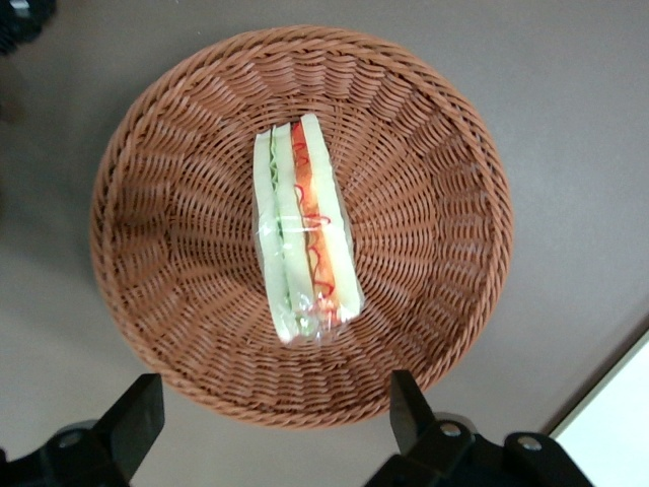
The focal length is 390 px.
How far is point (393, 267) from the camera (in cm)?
32.1
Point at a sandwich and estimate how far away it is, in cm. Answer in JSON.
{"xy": [304, 238], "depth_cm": 22.8}
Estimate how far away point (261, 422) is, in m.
0.311
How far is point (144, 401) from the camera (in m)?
0.129
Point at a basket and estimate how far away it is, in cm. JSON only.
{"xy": [426, 203], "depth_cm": 30.9}
